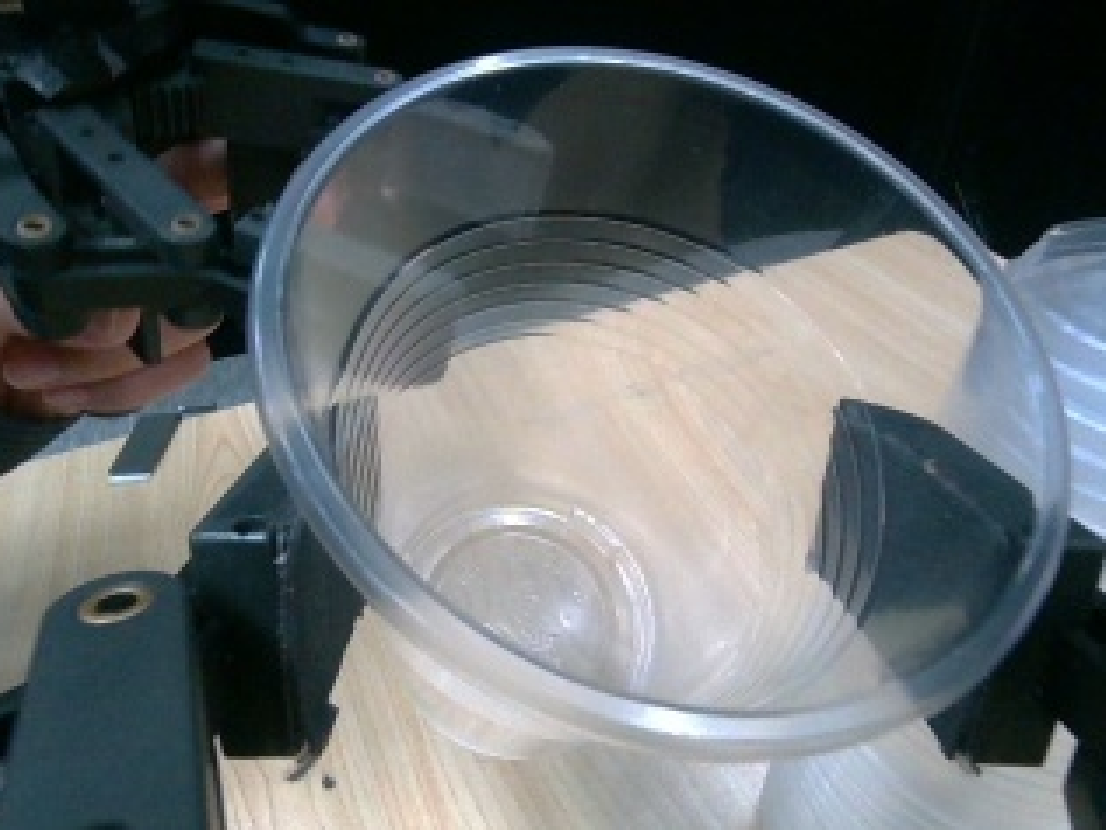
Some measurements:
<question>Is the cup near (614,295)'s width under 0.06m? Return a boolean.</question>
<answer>False</answer>
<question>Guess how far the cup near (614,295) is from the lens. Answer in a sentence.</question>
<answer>From the viewpoint of this photo, the cup near (614,295) is 4.9in away.</answer>
